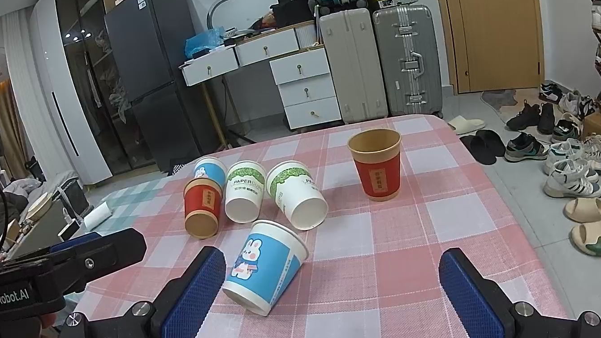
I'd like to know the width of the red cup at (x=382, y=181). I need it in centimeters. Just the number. 6.0
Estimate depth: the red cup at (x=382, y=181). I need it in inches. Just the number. 14.4
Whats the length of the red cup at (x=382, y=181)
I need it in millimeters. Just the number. 103
